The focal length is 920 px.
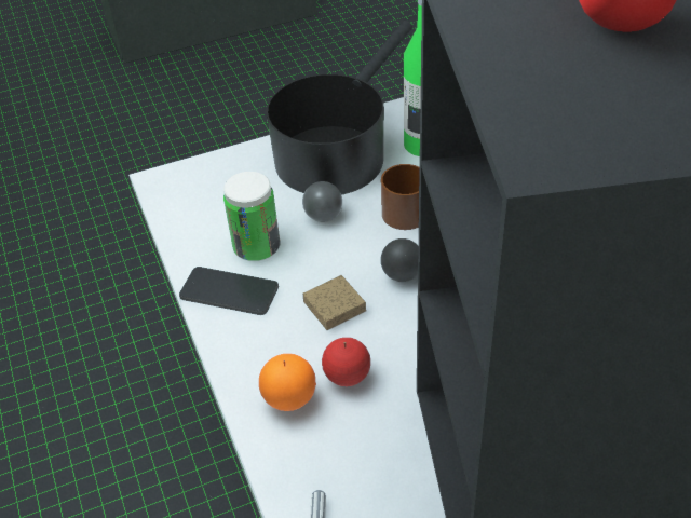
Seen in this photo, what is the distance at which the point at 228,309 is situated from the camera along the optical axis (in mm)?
1401

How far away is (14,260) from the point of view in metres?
2.61

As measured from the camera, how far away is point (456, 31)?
77.1cm

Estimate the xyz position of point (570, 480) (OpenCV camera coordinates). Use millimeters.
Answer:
(221, 218, 901)

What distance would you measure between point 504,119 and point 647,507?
1.642 feet

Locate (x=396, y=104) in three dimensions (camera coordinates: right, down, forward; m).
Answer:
(0.098, -0.295, 1.752)

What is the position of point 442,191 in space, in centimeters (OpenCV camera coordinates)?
(9.9, -6.9, 93.8)

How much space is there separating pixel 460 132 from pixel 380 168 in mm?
662

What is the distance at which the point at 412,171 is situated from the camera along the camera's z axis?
59.50 inches

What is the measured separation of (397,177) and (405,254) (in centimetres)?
19.2

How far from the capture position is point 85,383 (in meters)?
2.29

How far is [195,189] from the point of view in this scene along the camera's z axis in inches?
63.10

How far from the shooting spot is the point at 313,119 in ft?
5.54

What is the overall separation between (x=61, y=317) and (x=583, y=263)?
6.566 feet

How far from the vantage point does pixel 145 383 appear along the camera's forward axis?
7.478 feet

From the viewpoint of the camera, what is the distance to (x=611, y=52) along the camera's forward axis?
2.428ft

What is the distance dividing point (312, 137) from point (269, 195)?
1.028 ft
